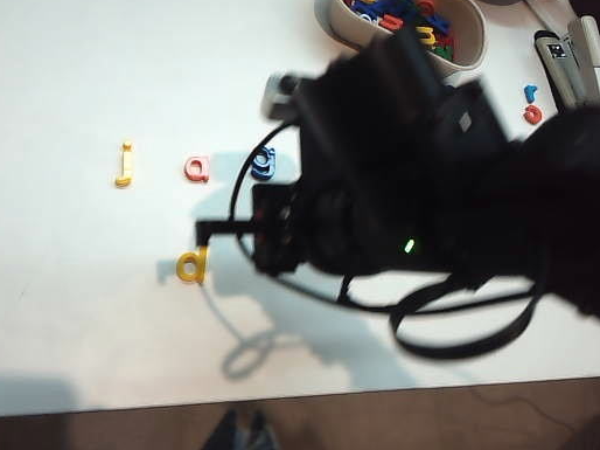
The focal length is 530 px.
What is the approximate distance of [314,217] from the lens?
30.3 cm

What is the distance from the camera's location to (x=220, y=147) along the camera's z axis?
485mm

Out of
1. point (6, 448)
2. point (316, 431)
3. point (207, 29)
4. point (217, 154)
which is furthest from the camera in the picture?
point (316, 431)

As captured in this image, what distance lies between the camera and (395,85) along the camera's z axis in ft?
0.68

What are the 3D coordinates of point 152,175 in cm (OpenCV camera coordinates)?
(-12.6, -4.2, 45.2)

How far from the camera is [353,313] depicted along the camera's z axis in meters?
0.47

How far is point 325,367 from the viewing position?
447mm

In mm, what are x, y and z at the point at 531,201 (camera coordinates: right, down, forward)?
(77, -8, 178)

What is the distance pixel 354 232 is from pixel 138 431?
74.5cm

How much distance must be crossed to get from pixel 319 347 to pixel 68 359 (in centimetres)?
19.5

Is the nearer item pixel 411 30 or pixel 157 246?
pixel 411 30

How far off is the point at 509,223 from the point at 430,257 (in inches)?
1.71

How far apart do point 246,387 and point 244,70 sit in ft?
0.99

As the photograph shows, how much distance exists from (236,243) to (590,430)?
1223 mm

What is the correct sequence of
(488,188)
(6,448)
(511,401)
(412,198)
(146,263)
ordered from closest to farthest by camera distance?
(488,188)
(412,198)
(146,263)
(6,448)
(511,401)

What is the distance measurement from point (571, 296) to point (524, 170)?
0.149 ft

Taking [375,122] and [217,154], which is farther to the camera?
[217,154]

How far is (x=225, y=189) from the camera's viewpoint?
472mm

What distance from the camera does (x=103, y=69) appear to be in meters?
0.47

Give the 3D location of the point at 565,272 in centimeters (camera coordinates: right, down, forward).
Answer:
(8.7, 1.6, 17.7)

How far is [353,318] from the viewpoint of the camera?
0.47 m

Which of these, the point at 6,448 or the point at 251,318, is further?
the point at 6,448

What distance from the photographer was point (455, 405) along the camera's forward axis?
1192 millimetres
